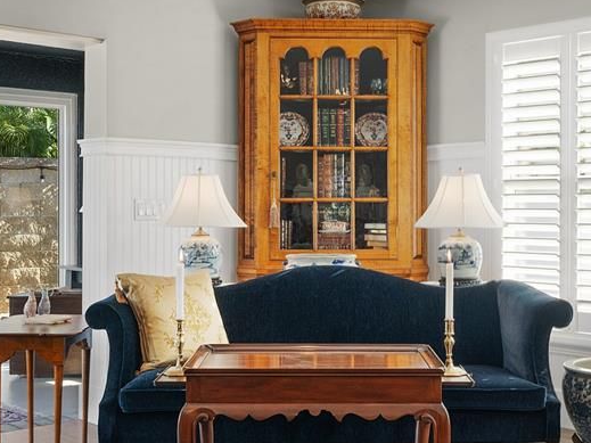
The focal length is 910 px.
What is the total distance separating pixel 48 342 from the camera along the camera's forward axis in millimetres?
3828

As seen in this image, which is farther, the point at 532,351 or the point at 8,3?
the point at 8,3

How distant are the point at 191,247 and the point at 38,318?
0.85 metres

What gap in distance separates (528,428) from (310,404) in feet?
4.03

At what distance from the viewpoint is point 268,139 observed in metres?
5.31

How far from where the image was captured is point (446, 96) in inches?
212

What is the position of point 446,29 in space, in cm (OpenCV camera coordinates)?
(91, -116, 542)

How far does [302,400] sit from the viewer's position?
2.84 metres

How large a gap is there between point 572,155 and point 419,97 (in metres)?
1.03

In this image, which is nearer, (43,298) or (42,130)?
(43,298)

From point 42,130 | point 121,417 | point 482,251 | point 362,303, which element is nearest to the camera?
point 121,417

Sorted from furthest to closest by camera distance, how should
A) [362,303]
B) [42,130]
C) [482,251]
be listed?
[42,130]
[482,251]
[362,303]

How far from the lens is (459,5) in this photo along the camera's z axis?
535cm

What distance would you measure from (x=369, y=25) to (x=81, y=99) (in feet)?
10.3

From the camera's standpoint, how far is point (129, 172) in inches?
199

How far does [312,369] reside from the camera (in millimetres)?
2822

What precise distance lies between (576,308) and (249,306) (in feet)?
5.80

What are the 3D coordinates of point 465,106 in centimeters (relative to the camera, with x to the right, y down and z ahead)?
(100, -68, 529)

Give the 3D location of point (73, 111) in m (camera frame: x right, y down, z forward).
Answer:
(-1.82, -0.91, 7.55)

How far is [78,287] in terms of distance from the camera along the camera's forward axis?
7.25 m

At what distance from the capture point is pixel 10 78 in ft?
23.7

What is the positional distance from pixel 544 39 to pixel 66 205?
4242 mm

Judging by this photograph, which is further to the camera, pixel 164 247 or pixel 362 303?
pixel 164 247
